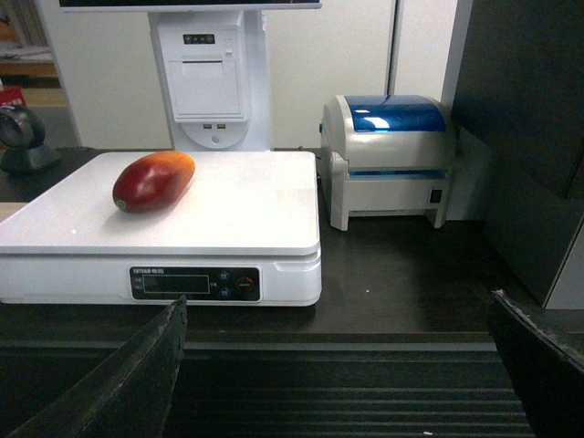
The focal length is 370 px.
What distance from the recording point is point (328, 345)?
1.263 feet

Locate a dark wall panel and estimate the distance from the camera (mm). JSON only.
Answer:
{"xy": [530, 137], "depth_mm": 324}

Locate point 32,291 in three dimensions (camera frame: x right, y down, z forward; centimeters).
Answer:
(-27.7, 6.7, 38.4)

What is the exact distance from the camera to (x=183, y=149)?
2.247ft

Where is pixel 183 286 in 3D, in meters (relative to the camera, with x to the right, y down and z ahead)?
(-0.114, 0.059, 0.369)

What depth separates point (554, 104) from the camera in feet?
0.963

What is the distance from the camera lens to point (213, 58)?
0.568 m

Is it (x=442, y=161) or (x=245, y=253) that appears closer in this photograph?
(x=245, y=253)

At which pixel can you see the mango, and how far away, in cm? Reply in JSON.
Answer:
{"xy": [152, 182], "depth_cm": 39.0}

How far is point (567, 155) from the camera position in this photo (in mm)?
280

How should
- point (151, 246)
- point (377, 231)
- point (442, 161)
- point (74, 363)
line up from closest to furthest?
1. point (151, 246)
2. point (74, 363)
3. point (442, 161)
4. point (377, 231)

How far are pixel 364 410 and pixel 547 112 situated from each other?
361 mm

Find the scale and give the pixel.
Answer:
(255, 205)

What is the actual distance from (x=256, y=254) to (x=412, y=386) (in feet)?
0.784

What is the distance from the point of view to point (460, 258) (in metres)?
0.491

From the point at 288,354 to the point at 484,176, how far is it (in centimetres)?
36.6

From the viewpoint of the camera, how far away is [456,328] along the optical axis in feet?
1.254

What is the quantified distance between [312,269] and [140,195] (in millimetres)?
194

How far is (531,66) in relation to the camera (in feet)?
1.054
